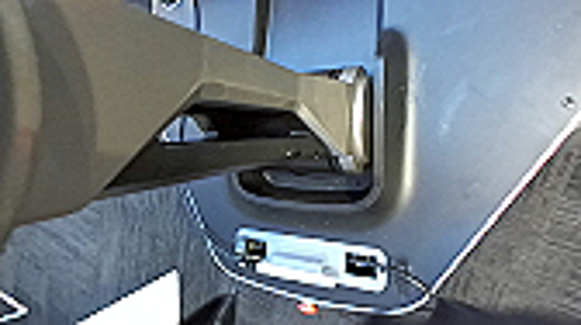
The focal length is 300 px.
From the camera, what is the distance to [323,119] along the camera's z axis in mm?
276

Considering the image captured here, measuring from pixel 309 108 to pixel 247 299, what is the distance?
0.760 m

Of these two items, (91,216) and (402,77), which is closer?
(402,77)

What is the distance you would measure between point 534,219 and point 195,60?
666mm

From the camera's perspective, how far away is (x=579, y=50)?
0.298 meters

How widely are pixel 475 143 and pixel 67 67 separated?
0.373 m

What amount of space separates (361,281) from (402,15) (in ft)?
1.115

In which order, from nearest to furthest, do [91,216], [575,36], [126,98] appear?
1. [126,98]
2. [575,36]
3. [91,216]

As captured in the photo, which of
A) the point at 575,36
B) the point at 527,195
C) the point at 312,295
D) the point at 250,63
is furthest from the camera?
the point at 527,195

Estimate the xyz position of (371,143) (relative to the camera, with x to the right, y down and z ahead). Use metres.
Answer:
(0.107, -0.026, 0.362)

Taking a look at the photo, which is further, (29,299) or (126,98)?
(29,299)

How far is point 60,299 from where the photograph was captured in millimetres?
1325

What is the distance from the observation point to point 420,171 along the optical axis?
1.183ft

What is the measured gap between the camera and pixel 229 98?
0.568ft

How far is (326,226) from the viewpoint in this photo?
411mm

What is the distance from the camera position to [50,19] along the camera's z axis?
8.8 centimetres

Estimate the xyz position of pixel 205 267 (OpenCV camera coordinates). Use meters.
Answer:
(-0.235, 0.316, 0.928)

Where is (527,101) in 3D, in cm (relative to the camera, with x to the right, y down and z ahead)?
(25.8, -6.7, 31.6)

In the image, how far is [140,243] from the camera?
1.050 metres

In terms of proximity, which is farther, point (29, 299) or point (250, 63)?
point (29, 299)

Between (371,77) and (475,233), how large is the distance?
0.212 metres

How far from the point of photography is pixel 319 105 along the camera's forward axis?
0.889 feet

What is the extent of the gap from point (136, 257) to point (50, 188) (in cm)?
111.8
